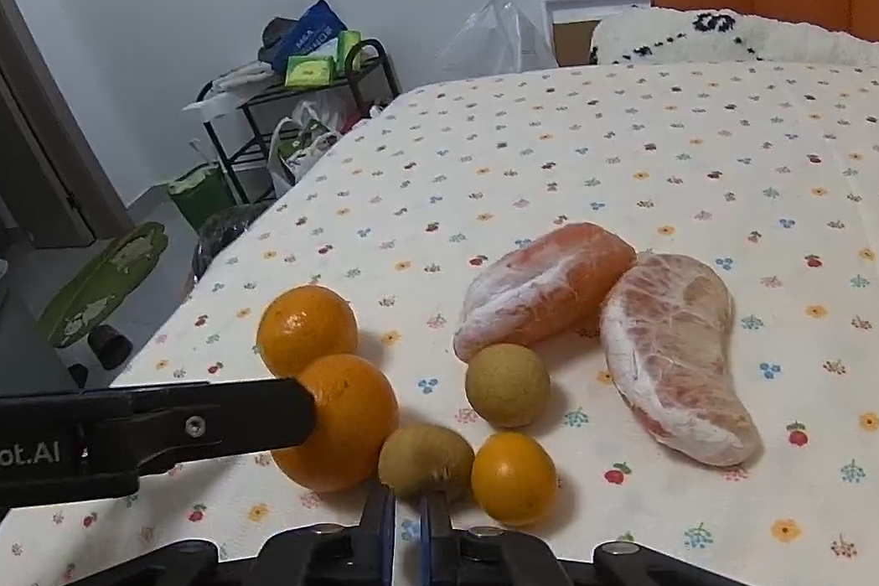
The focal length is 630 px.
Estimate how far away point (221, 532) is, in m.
0.203
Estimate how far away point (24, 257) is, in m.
2.920
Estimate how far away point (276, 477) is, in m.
0.215
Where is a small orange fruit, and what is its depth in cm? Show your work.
Pixel: (513, 477)
Edge pixels: (471, 479), (556, 479)
Size in pixels = 556 - 471 = 85 px
Real size ≈ 2.3 cm
Depth = focal length × real size / size in pixels = 630 × 2.3 / 85 = 17.0 cm
